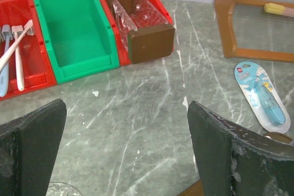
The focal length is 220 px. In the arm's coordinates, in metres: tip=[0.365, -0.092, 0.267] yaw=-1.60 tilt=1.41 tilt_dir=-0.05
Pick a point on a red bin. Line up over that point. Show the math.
Red bin: pixel (1, 48)
Going straight down, the gripper lands at: (112, 164)
Offset right in the image ≈ -0.235 m
Offset up in the image ≈ 0.205 m
Image right, in the arm's axes = (cos(yaw), sin(yaw)) = (cos(-1.60), sin(-1.60)) = (-0.029, -1.000)
Image up, in the arm's axes = (-sin(yaw), cos(yaw)) = (1.000, -0.029)
Move = offset right × image right + offset up × image up = -0.235 × (-0.029, -1.000) + 0.205 × (1.000, -0.029) = (0.212, 0.229) m
Goal = tip + move = (0.365, -0.092) + (0.212, 0.229) = (0.577, 0.137) m
Length of the move = √(0.212² + 0.229²) = 0.312 m
Lined up before the move (within 0.02 m)? 0.312 ≥ 0.02, so no
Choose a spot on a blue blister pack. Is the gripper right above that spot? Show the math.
Blue blister pack: pixel (261, 95)
Going straight down, the gripper lands at: (112, 164)
Offset right in the image ≈ 0.297 m
Offset up in the image ≈ 0.142 m
Image right, in the arm's axes = (cos(yaw), sin(yaw)) = (cos(-1.60), sin(-1.60)) = (-0.029, -1.000)
Image up, in the arm's axes = (-sin(yaw), cos(yaw)) = (1.000, -0.029)
Move = offset right × image right + offset up × image up = 0.297 × (-0.029, -1.000) + 0.142 × (1.000, -0.029) = (0.133, -0.301) m
Goal = tip + move = (0.365, -0.092) + (0.133, -0.301) = (0.498, -0.393) m
Length of the move = √(0.133² + (-0.301)²) = 0.329 m
Lined up (within 0.02 m)? 0.329 ≥ 0.02, so no
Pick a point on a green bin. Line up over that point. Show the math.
Green bin: pixel (74, 31)
Going straight down, the gripper lands at: (112, 164)
Offset right in the image ≈ -0.102 m
Offset up in the image ≈ 0.273 m
Image right, in the arm's axes = (cos(yaw), sin(yaw)) = (cos(-1.60), sin(-1.60)) = (-0.029, -1.000)
Image up, in the arm's axes = (-sin(yaw), cos(yaw)) = (1.000, -0.029)
Move = offset right × image right + offset up × image up = -0.102 × (-0.029, -1.000) + 0.273 × (1.000, -0.029) = (0.276, 0.094) m
Goal = tip + move = (0.365, -0.092) + (0.276, 0.094) = (0.641, 0.002) m
Length of the move = √(0.276² + 0.094²) = 0.292 m
Lined up before the move (within 0.02 m)? 0.292 ≥ 0.02, so no
